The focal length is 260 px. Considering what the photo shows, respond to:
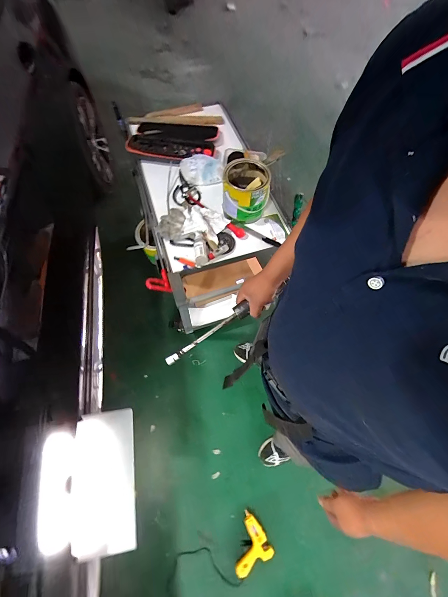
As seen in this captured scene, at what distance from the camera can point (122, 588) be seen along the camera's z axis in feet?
3.369

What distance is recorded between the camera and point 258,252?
0.930 metres

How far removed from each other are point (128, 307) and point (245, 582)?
1392mm

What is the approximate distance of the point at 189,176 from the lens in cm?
103.7

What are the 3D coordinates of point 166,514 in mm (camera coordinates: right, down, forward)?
(-248, 943, 1150)

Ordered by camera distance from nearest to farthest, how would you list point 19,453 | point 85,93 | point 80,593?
point 80,593 → point 19,453 → point 85,93

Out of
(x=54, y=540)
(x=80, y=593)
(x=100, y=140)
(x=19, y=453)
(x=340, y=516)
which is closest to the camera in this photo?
(x=340, y=516)

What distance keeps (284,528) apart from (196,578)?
0.405 metres

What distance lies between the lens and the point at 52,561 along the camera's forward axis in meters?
0.753

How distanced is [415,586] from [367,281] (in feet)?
5.271

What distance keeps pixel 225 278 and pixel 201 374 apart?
526 mm

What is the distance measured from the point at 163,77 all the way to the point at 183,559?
3.179m

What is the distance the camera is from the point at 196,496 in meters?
1.177

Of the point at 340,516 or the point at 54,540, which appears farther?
the point at 54,540

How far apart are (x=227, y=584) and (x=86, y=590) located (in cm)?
52.5

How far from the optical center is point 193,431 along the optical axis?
1302 millimetres

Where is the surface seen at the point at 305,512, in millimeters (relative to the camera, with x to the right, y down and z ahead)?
(375, 983, 1213)

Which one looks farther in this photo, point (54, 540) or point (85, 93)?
point (85, 93)

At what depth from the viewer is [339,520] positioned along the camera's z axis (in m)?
0.508

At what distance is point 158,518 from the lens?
1142mm

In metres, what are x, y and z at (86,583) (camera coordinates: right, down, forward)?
(-0.511, 1.058, 0.981)

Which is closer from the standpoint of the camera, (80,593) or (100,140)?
(80,593)

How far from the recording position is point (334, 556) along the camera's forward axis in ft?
3.704
